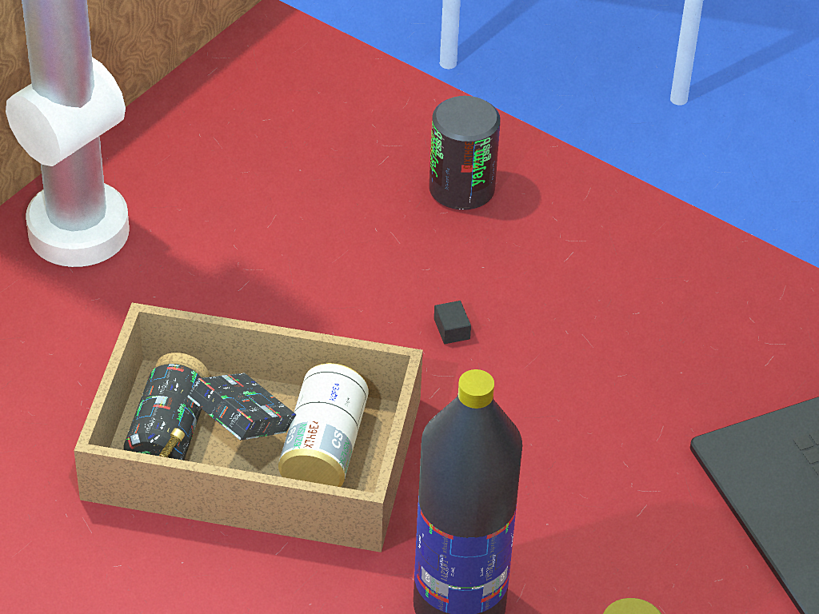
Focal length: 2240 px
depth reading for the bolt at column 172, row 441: 216 centimeters.
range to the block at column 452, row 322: 234 centimeters.
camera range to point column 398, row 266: 242 centimeters.
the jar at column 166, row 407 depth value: 219 centimeters.
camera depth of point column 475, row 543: 198 centimeters.
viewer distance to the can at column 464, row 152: 242 centimeters.
